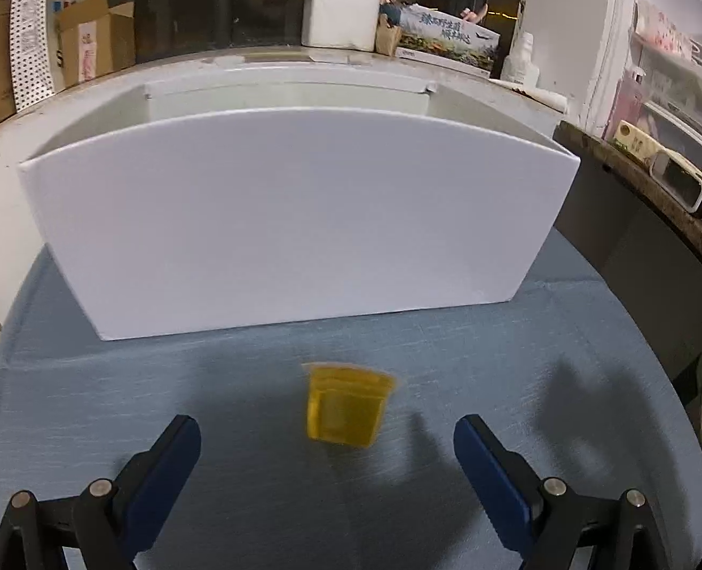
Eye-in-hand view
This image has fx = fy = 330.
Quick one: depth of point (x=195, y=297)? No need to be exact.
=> 0.15 m
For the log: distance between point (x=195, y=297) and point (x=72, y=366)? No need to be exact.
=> 0.10 m
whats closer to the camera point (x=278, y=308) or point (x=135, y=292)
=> point (x=135, y=292)
